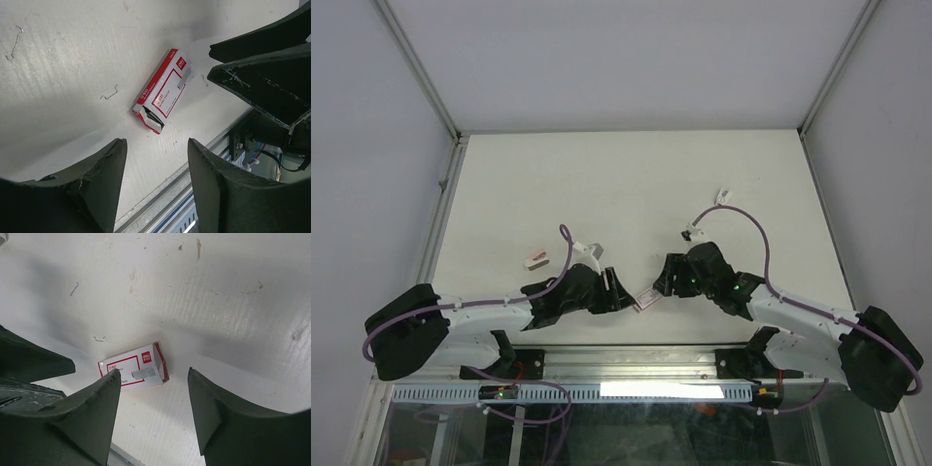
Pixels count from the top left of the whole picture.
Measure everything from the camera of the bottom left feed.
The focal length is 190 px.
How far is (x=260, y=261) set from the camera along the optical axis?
13.3 centimetres

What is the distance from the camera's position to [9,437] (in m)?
0.041

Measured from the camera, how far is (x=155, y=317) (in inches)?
7.14

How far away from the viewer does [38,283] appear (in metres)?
0.263

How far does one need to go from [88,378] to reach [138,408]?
79 millimetres

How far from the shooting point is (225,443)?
0.072 metres

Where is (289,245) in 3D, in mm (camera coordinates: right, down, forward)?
(88, -70, 124)

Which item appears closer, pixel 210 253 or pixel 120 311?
pixel 210 253

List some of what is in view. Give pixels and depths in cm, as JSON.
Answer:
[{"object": "box", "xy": [133, 370], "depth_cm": 18.3}]

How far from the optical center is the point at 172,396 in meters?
0.186

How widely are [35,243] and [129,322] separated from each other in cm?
18.5

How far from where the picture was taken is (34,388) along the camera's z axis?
16.2cm

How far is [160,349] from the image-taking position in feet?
0.604

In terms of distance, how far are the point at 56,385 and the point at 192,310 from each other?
23.5cm

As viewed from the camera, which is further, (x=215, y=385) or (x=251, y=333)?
(x=251, y=333)

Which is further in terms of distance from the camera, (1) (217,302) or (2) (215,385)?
(1) (217,302)

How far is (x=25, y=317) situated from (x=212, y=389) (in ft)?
1.024

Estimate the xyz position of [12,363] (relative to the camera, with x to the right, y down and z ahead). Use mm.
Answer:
(-151, 13, 197)
